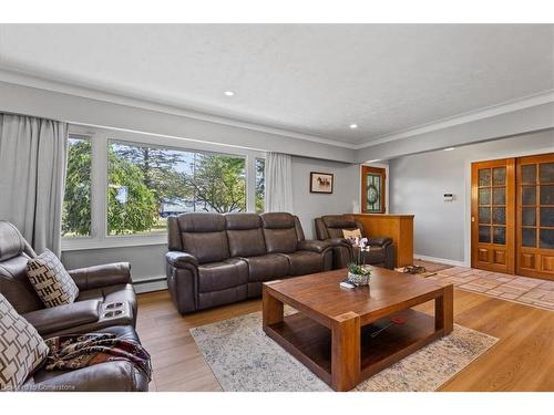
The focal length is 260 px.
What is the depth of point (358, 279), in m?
2.24
